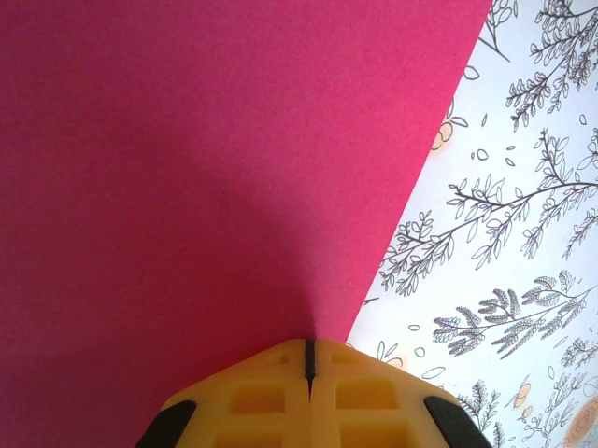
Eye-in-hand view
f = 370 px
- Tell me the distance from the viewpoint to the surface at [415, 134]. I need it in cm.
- 8.8 centimetres
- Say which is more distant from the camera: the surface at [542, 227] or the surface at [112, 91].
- The surface at [542, 227]
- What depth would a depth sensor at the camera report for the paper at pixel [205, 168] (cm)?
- 6.6 centimetres
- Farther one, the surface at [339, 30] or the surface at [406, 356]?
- The surface at [406, 356]
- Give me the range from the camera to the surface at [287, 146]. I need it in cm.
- 7.3 centimetres
